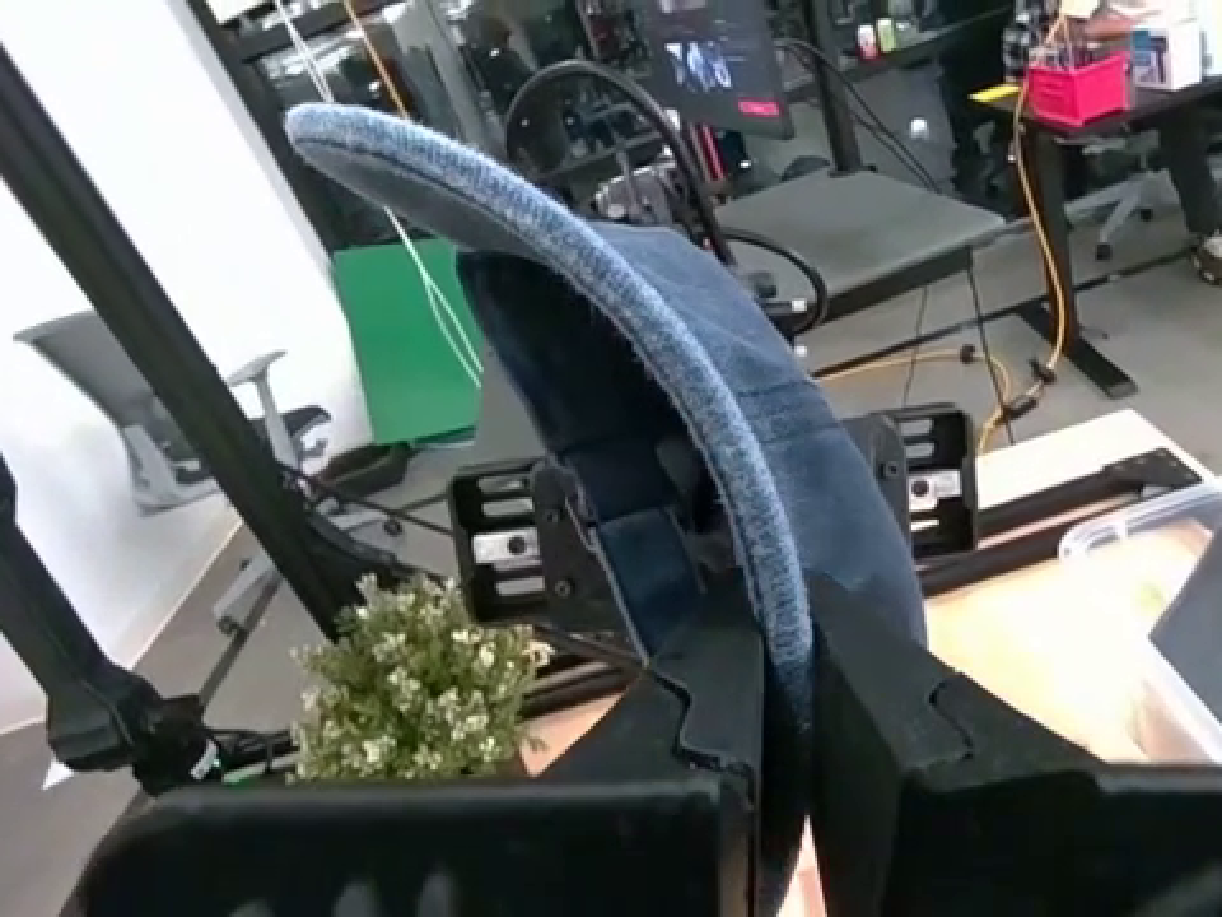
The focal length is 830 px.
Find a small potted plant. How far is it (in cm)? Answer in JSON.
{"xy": [406, 676], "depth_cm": 57.0}
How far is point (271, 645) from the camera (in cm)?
301.3
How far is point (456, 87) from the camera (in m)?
3.779
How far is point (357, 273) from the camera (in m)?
3.675
